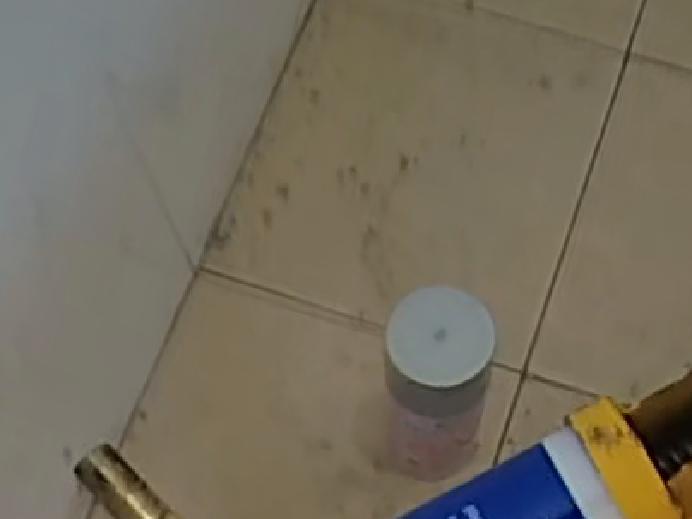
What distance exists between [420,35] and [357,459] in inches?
15.40

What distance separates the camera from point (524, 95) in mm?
969

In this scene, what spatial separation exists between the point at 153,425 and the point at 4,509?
5.85 inches

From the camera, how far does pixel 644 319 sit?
85.1 centimetres

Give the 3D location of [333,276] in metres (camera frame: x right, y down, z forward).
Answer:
(-0.009, 0.014, 0.896)

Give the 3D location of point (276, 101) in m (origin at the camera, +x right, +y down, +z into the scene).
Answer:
(-0.054, -0.124, 0.928)

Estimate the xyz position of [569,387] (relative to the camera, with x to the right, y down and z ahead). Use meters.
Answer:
(0.169, 0.096, 0.834)

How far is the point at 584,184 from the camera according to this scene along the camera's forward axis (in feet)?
3.018

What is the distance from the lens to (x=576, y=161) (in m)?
0.928

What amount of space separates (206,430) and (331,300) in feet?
0.477

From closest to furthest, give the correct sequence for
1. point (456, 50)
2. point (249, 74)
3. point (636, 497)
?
point (636, 497) < point (249, 74) < point (456, 50)

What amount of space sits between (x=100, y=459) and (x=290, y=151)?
426 mm

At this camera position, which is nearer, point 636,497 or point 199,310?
point 636,497

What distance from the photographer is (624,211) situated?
35.85 inches

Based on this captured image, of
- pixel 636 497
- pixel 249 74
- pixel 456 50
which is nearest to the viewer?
pixel 636 497

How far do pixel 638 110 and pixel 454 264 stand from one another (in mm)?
213

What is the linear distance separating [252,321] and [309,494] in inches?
6.07

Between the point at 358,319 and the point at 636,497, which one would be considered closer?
the point at 636,497

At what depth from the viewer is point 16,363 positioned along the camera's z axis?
650mm

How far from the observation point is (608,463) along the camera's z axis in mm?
300

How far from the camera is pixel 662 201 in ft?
2.972

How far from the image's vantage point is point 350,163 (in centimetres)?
91.9

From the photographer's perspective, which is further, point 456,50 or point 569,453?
point 456,50
